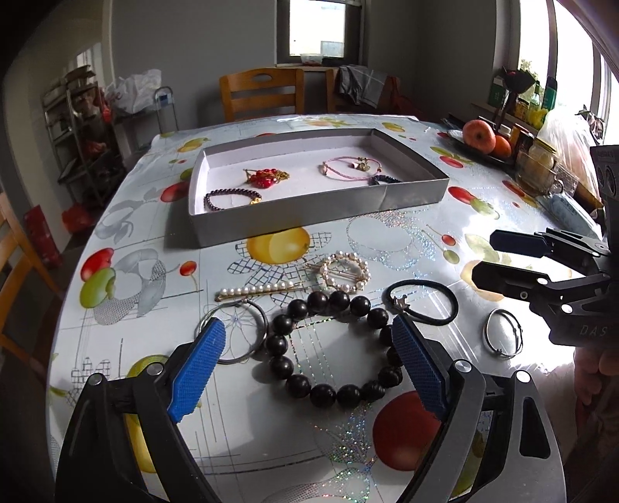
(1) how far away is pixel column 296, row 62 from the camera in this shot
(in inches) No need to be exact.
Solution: That's 40 inches.
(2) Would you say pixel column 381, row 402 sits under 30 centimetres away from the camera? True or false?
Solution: true
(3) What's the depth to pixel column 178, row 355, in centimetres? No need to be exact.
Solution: Close to 8 centimetres.
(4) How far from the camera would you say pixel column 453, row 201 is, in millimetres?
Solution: 279 millimetres.
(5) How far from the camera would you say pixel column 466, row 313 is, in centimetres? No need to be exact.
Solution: The depth is 16 centimetres.
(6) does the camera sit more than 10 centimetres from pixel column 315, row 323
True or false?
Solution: true
